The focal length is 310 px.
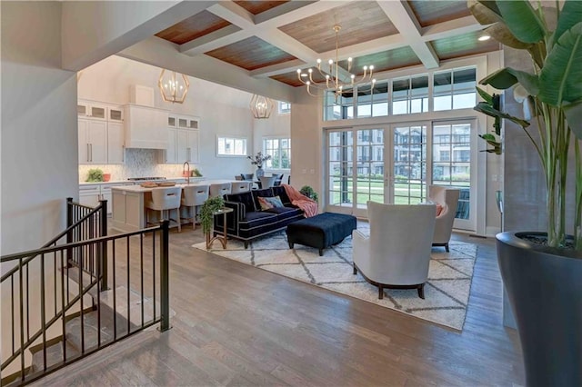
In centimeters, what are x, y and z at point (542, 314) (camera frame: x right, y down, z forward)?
(131, 63, 162)

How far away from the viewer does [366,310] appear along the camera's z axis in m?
2.97

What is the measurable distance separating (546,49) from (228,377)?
2628mm

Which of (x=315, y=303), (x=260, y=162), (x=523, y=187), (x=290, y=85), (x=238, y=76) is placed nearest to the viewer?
(x=523, y=187)

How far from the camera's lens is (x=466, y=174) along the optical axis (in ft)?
19.8

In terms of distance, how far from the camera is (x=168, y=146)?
932 cm

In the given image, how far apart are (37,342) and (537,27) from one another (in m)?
5.21

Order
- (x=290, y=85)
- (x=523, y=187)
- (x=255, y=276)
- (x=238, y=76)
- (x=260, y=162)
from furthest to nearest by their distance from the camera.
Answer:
(x=260, y=162) > (x=290, y=85) > (x=238, y=76) > (x=255, y=276) > (x=523, y=187)

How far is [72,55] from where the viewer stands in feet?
11.3

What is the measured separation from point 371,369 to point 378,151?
5602mm

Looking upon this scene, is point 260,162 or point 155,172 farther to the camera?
point 260,162

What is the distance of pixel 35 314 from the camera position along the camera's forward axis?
361 cm

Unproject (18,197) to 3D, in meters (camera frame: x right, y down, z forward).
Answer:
(-2.94, 0.04, 3.35)

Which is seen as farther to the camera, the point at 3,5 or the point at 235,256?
the point at 235,256

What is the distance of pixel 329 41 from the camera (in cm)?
515

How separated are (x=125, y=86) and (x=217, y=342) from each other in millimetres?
8139

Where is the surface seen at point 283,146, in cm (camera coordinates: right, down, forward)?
(-29, -177, 1173)

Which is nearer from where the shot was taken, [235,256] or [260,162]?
[235,256]

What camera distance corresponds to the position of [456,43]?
5297mm

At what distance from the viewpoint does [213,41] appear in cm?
477

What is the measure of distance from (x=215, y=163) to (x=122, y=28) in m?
8.33

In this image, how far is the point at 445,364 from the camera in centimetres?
218

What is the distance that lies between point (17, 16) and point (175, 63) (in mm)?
2199
